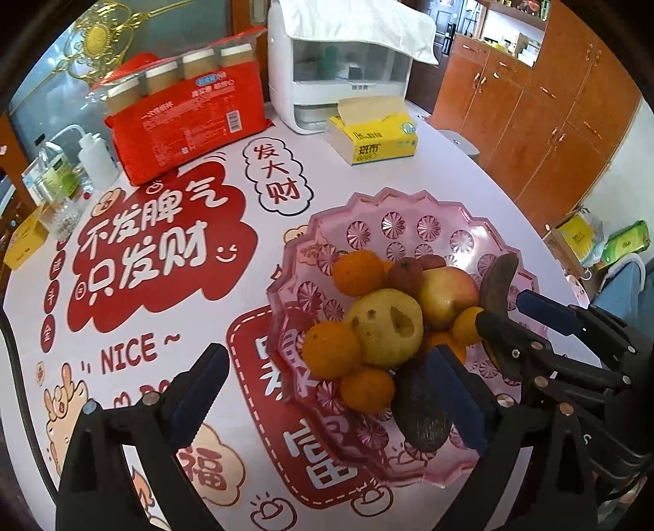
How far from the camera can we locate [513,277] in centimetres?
22.1

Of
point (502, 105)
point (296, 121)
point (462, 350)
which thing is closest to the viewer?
point (462, 350)

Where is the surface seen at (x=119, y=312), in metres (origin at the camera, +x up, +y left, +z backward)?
(-0.044, 0.253, -0.230)

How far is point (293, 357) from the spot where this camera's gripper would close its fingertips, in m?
0.05

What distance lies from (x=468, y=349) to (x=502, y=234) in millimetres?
221

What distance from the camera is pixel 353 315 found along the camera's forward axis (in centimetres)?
18.9

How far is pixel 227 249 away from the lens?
282 millimetres

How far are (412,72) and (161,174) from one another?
3065 millimetres

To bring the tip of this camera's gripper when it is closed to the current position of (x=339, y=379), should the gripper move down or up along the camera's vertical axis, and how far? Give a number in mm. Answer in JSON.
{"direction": "down", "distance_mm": 46}

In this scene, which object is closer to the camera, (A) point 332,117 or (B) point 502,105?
(A) point 332,117

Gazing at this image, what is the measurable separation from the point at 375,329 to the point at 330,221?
0.11m

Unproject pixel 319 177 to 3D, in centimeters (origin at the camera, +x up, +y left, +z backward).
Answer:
(14.9, 0.9, -35.5)

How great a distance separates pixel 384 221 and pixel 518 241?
270 millimetres

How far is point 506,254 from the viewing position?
212mm

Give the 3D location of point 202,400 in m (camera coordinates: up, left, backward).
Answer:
(-0.048, 0.048, -0.081)

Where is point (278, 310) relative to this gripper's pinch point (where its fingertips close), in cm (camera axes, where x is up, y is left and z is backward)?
(1.1, 3.4, -4.8)

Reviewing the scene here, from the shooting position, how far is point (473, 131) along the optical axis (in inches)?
55.44

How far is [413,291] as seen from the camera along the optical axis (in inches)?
8.11

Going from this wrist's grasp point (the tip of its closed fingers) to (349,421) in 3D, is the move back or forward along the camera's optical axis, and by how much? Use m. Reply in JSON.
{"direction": "forward", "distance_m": 0.028}

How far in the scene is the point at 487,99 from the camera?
1.14 metres

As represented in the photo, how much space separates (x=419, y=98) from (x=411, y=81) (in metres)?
0.25

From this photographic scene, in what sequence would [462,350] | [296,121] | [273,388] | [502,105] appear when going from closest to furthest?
[462,350]
[273,388]
[296,121]
[502,105]

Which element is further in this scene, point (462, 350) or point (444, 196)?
point (444, 196)

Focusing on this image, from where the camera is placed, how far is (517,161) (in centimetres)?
117.9

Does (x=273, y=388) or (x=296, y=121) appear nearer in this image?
(x=273, y=388)

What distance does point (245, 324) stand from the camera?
23.9 centimetres

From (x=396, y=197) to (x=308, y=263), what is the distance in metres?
0.12
